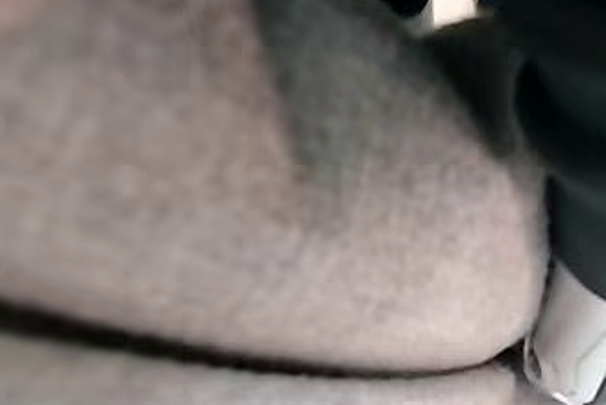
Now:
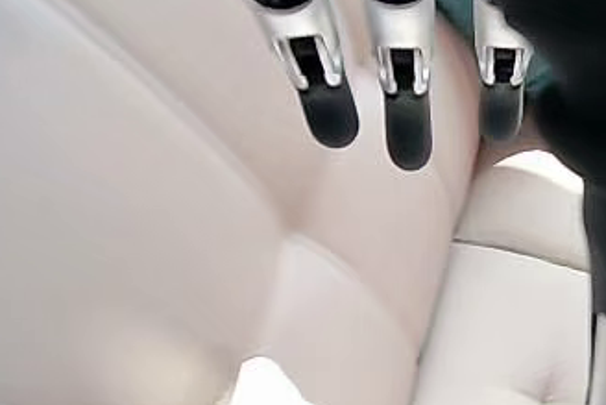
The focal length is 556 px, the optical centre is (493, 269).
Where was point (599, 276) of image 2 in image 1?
on the gripper
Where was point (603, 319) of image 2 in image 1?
on the gripper
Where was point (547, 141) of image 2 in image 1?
on the gripper
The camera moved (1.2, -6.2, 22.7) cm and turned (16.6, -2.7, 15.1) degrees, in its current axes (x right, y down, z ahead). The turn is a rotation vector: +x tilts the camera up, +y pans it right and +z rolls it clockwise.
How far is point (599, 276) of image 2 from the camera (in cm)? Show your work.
Same point in image 1: it moves with the camera, so can't triangulate
Depth ≈ 7.6 cm
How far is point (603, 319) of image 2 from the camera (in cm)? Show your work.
Same point in image 1: it moves with the camera, so can't triangulate
Depth ≈ 7.8 cm
